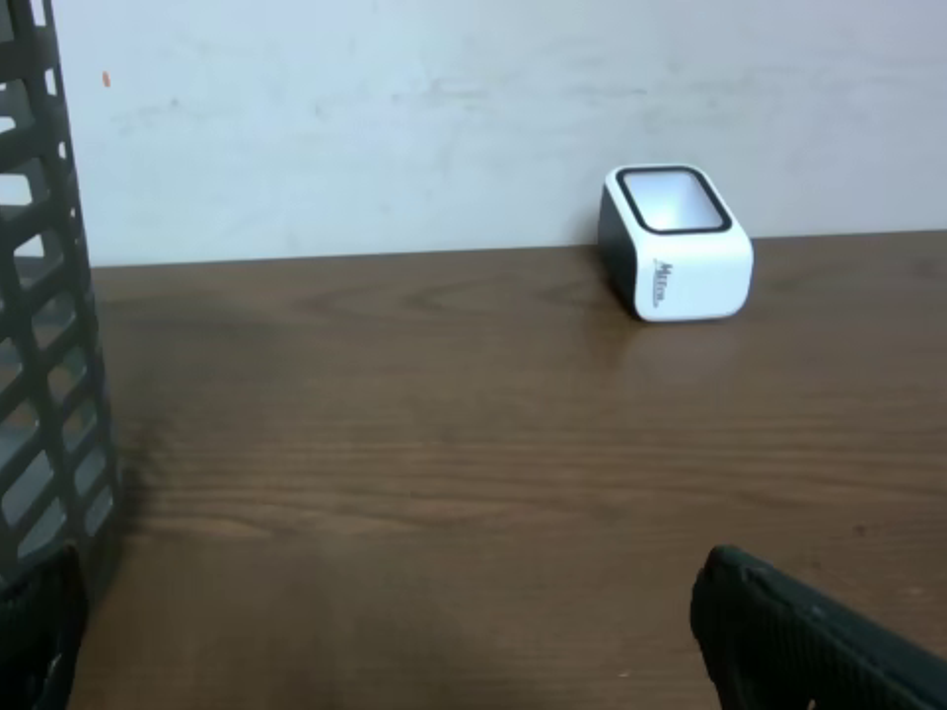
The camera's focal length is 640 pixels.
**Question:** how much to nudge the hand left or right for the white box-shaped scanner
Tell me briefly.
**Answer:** For the white box-shaped scanner: 207 mm to the right.

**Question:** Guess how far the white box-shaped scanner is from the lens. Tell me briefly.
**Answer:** Approximately 450 mm.

